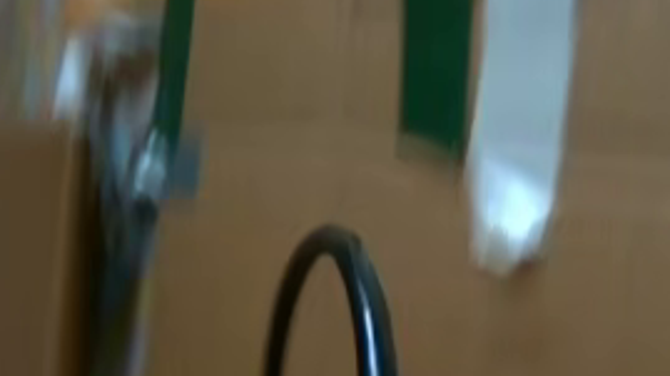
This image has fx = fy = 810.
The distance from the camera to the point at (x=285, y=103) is 46.4 cm.
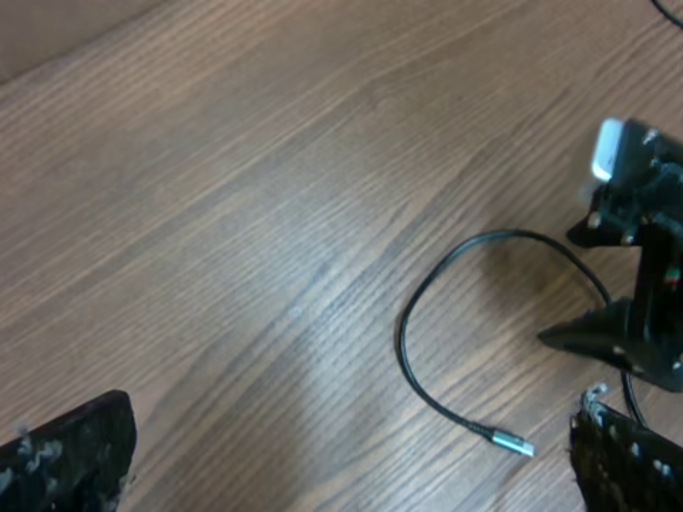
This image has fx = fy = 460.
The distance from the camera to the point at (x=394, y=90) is 38.9 cm.
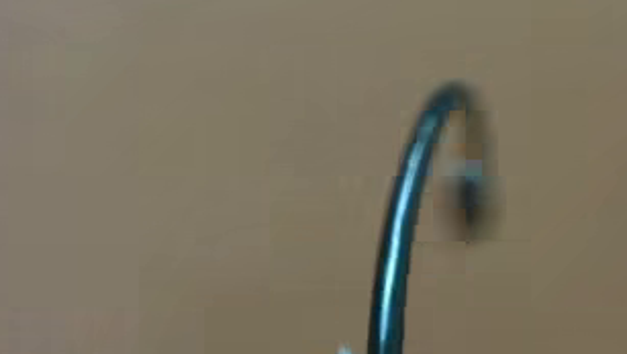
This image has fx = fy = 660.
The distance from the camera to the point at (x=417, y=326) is 53.2 cm.
